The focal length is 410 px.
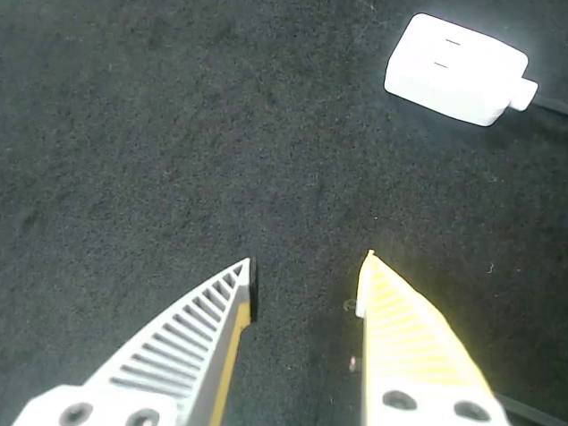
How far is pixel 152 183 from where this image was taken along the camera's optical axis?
0.609 feet

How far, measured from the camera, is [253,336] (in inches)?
6.40

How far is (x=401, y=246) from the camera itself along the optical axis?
0.166 meters

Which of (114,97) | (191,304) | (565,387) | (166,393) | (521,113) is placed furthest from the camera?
(114,97)

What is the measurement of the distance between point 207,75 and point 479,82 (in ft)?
0.395

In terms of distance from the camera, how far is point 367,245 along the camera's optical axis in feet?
0.549

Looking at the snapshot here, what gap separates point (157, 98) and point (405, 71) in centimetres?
11.5

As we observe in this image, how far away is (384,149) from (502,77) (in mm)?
51

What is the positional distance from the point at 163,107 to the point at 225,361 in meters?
0.136

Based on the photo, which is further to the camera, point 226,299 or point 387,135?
point 387,135

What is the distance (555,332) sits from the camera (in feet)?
0.497

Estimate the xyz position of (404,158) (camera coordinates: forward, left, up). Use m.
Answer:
(0.176, -0.052, 0.023)

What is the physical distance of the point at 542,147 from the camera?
0.171m

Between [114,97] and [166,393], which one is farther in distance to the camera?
[114,97]

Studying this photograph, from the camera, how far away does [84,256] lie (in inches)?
7.07

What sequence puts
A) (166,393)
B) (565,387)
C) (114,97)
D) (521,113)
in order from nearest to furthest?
(166,393), (565,387), (521,113), (114,97)

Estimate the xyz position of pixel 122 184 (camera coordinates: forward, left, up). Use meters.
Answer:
(0.187, 0.075, 0.013)

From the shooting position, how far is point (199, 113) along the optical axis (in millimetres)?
192

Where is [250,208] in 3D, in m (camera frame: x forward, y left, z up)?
(0.177, 0.015, 0.002)

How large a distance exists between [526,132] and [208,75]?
14.4 centimetres

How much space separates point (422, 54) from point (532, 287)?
0.328ft

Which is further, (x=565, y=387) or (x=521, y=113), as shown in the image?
(x=521, y=113)

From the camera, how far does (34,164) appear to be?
195 mm
